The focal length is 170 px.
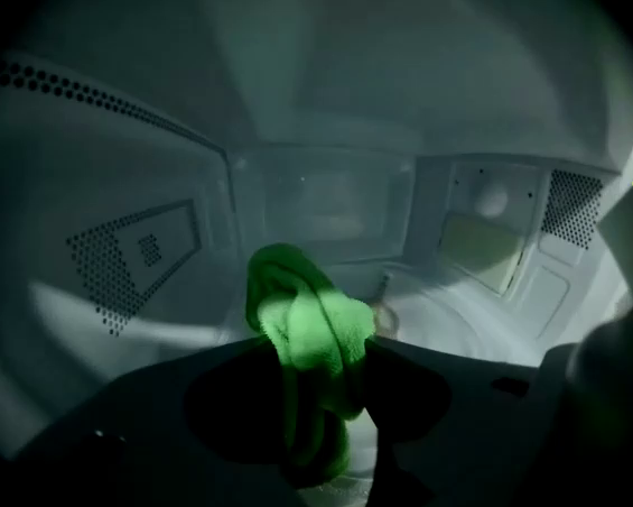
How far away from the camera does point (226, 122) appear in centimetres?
11.4

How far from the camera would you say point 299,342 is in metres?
0.07

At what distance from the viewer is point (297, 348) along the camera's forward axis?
0.247 feet

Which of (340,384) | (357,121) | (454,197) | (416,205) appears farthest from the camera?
(416,205)

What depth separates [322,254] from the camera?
269 mm

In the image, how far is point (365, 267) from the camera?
0.853 ft

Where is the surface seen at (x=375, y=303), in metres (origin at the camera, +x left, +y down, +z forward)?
(-0.066, 0.056, 0.179)

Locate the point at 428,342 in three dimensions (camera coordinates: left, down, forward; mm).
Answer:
(-106, 85, 133)

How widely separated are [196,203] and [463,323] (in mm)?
299

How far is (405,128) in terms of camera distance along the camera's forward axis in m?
0.14

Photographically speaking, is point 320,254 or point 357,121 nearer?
point 357,121

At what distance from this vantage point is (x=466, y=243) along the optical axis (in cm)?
16.7

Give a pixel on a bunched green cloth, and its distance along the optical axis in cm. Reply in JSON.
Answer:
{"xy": [312, 317], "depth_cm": 7.4}

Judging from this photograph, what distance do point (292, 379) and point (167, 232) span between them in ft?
0.45

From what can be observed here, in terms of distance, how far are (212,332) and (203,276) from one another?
5.8cm

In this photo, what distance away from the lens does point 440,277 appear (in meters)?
0.21

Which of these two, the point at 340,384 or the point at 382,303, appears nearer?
the point at 340,384

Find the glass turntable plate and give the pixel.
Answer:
(463, 323)

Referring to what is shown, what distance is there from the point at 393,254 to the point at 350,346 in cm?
25.5
